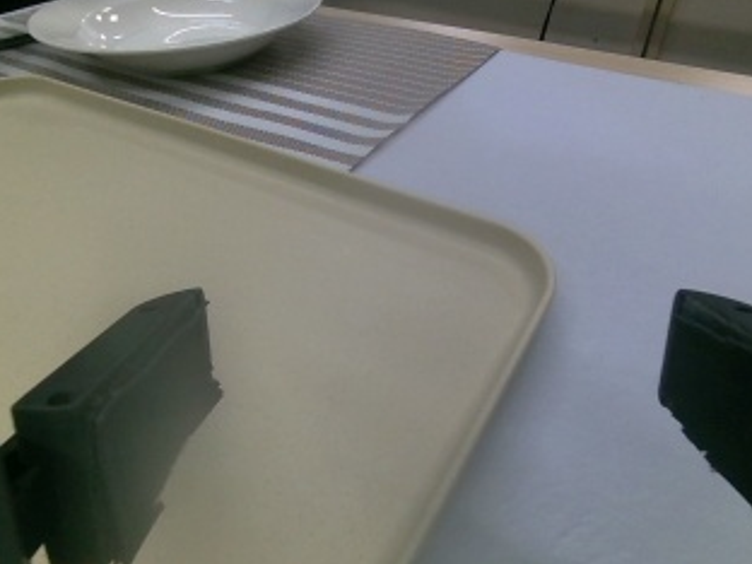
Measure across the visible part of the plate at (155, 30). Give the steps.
Actual size ~ 17.3 cm
Opposite edges: (30, 30), (283, 30)
Size in pixels = 283 - 30 = 253 px
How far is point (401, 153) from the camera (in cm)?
28.4
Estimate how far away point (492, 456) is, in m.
0.16
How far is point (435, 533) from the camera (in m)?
0.14
